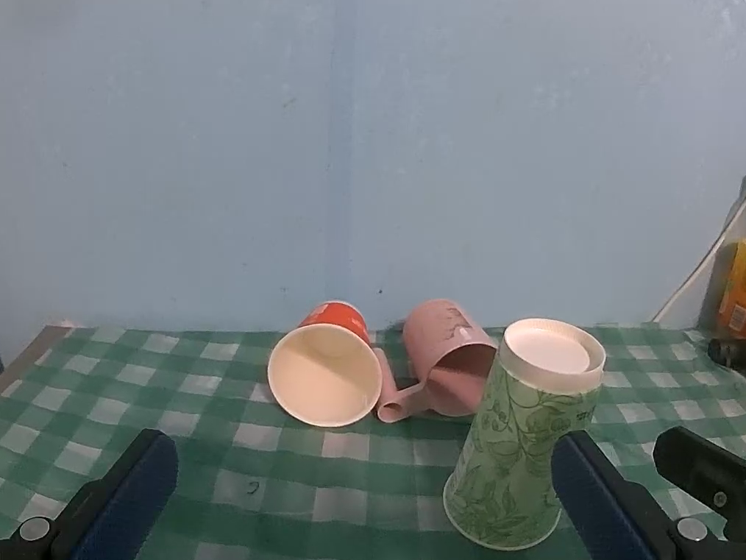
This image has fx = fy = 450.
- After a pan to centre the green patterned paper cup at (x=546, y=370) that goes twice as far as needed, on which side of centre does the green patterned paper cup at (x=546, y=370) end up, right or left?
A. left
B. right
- A. left
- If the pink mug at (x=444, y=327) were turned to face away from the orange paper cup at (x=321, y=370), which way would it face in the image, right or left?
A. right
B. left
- A. right
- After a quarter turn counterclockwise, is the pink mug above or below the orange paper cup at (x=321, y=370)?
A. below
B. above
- B. above
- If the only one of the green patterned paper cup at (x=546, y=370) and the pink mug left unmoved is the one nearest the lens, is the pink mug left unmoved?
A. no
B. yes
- A. no
